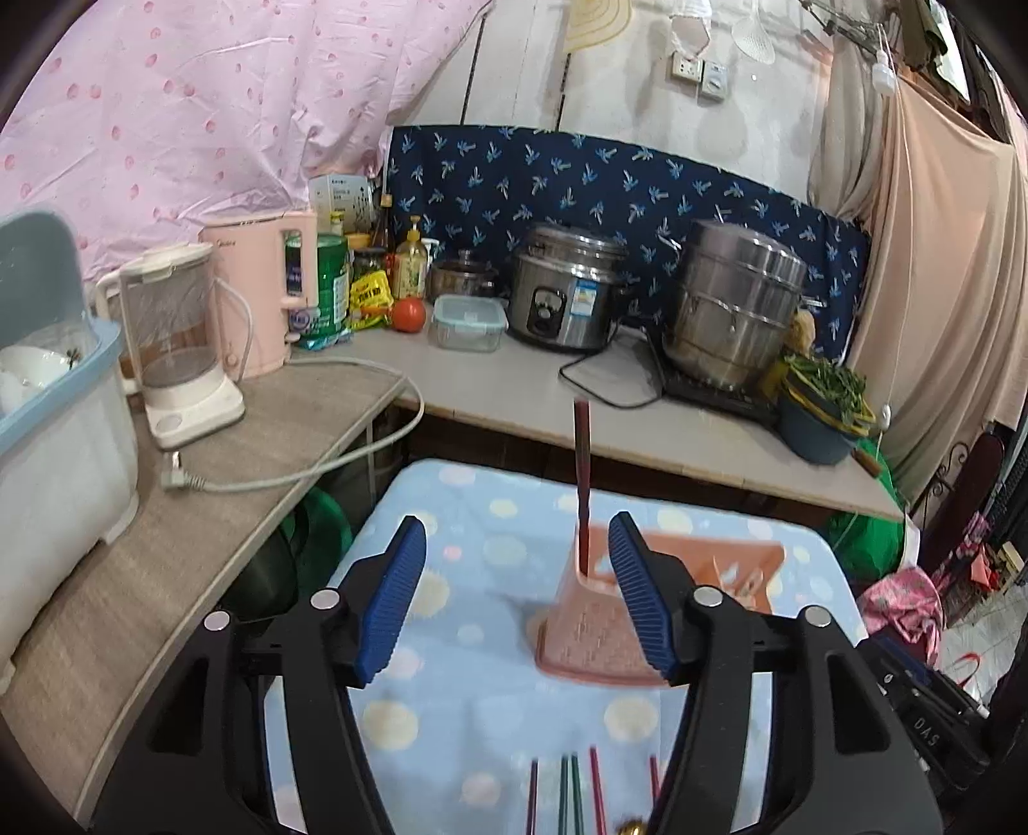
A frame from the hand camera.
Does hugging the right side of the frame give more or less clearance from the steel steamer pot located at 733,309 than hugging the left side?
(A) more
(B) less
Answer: B
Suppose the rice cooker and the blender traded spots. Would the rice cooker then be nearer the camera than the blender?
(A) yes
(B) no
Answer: A
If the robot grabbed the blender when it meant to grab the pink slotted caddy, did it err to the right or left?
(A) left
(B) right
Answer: A
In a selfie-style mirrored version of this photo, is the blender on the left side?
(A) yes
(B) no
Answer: B
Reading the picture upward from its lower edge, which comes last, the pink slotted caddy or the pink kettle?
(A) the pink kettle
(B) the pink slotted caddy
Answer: A
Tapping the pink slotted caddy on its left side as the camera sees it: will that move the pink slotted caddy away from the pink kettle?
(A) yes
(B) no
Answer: A
